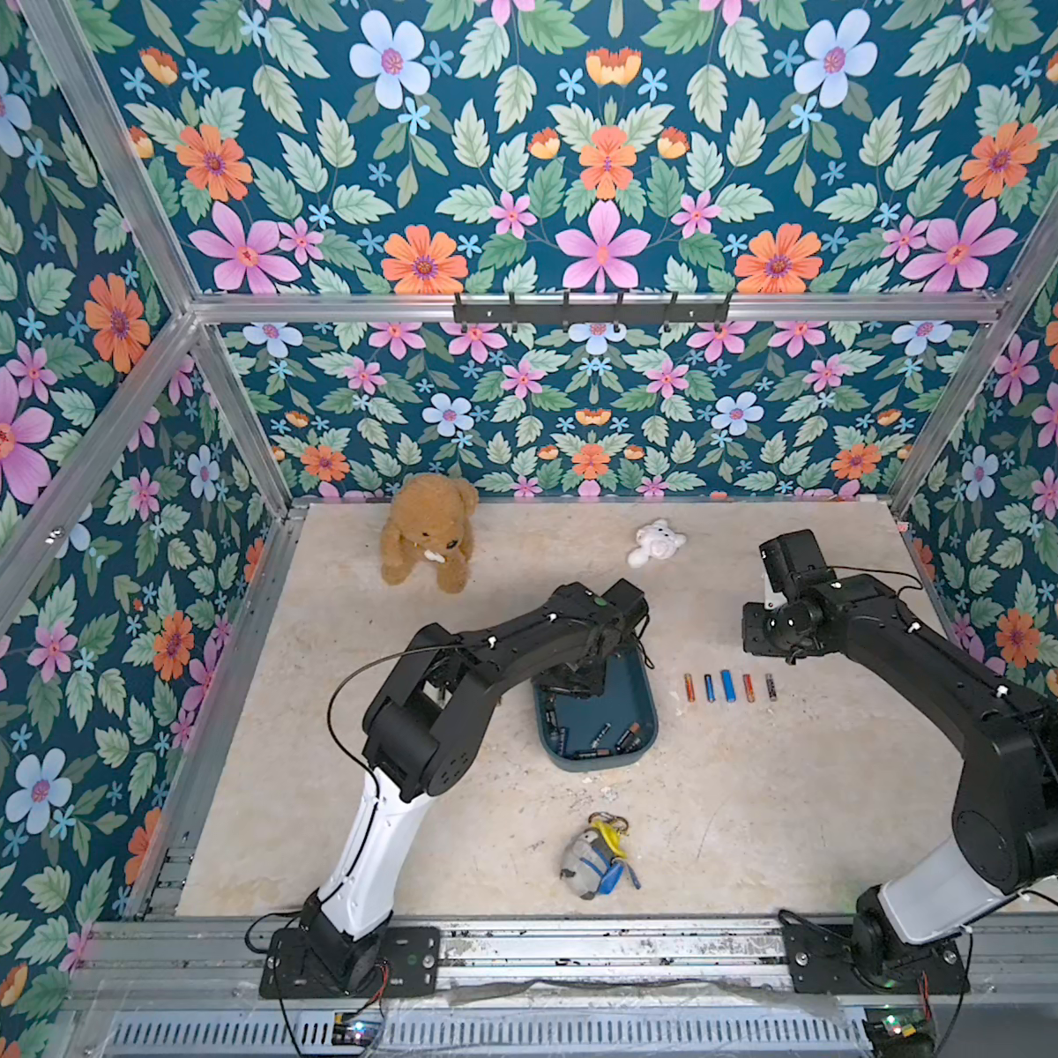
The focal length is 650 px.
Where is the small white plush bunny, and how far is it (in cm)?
(655, 540), 112.7 cm
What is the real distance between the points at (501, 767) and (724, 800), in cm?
30.9
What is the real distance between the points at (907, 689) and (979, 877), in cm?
14.9
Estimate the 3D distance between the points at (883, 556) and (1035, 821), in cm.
76.3
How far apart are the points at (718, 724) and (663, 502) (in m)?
0.468
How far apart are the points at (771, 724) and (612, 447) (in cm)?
54.7
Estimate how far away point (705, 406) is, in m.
1.114
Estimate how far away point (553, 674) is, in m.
0.881
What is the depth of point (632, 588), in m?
0.832
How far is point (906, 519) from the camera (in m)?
1.254
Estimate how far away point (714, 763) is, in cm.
91.4
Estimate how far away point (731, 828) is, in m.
0.855
